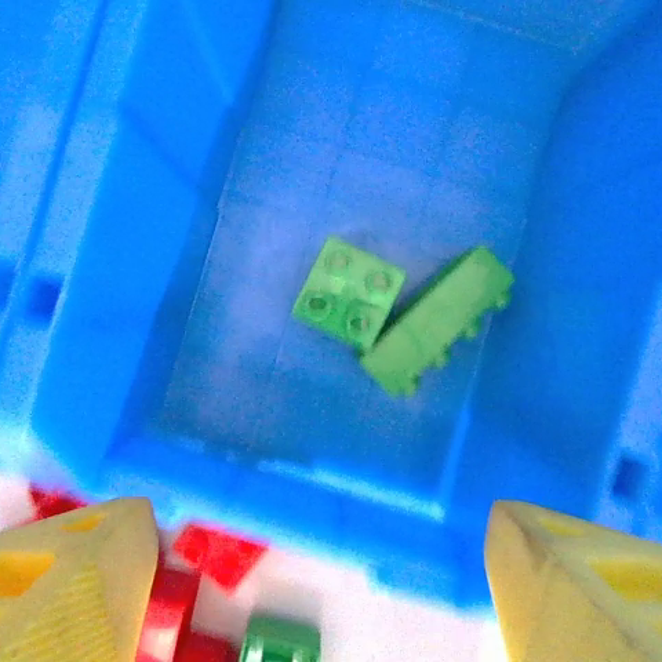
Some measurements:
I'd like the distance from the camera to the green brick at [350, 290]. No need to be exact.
The green brick at [350, 290] sits about 192 millimetres away.
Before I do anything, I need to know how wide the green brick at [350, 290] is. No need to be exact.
The green brick at [350, 290]: about 31 millimetres.
